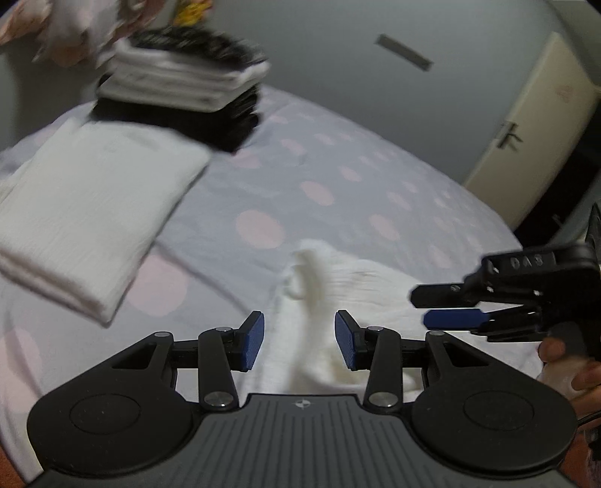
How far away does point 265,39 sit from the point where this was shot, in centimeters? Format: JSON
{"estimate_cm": 151.0}
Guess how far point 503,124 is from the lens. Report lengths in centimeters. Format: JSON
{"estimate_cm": 156.7}
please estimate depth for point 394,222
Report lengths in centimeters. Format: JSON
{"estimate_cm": 57.4}
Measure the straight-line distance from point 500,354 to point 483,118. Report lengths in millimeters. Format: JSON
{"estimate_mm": 1953}
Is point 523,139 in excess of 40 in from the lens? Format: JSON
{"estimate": true}
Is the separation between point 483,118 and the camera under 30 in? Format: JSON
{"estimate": false}
